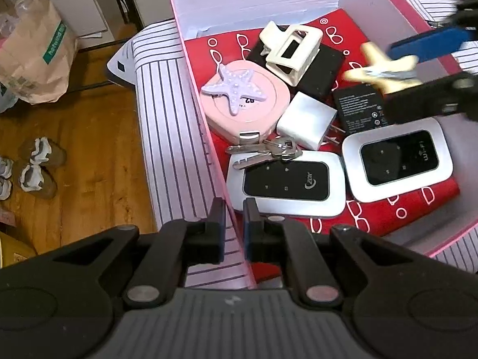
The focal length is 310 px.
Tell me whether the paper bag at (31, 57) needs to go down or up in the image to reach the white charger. down
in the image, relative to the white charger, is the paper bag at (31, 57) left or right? left
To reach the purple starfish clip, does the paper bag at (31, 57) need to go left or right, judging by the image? right
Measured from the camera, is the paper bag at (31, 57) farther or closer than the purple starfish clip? farther
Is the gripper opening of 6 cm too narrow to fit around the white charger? No
